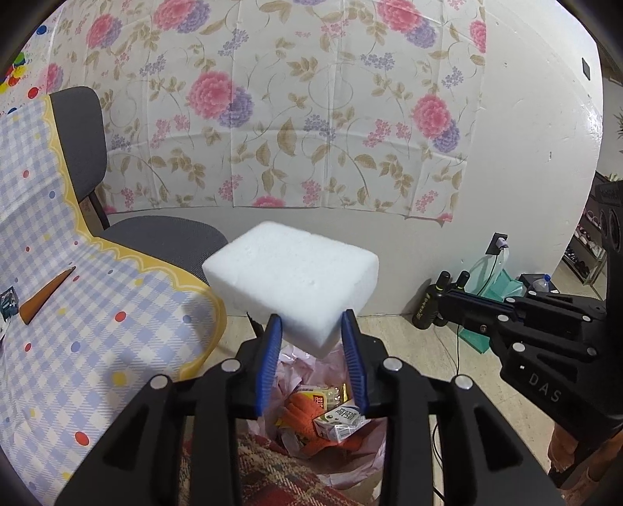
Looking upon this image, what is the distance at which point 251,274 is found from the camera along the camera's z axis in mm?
138

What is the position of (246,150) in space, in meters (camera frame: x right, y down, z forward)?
(-0.142, -0.248, 0.475)

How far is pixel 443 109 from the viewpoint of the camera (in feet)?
1.390

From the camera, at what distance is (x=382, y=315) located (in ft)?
2.789

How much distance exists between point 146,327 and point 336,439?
13.73 inches

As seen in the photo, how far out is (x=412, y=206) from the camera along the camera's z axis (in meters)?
0.584

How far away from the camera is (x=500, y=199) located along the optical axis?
57.5 cm

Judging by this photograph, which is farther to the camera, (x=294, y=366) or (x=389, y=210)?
(x=389, y=210)

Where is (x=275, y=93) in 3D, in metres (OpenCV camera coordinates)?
(-0.074, -0.349, 0.404)

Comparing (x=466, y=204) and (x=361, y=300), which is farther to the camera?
(x=466, y=204)

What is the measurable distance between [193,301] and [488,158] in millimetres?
764

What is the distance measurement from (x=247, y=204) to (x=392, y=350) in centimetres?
63.6

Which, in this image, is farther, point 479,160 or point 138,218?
point 479,160

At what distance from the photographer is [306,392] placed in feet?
1.463

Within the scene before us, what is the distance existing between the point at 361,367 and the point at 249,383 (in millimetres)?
39

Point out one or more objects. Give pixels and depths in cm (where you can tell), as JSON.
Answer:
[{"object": "grey chair", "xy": [164, 241], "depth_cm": 31.2}, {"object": "checked cloth", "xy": [78, 343]}, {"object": "white foam block", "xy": [290, 273], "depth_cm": 13.6}, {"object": "orange cone", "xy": [43, 300]}, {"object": "pink bag", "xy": [362, 459], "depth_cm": 29.9}]

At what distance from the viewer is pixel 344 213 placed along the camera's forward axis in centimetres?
59.1

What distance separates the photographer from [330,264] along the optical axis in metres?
0.138
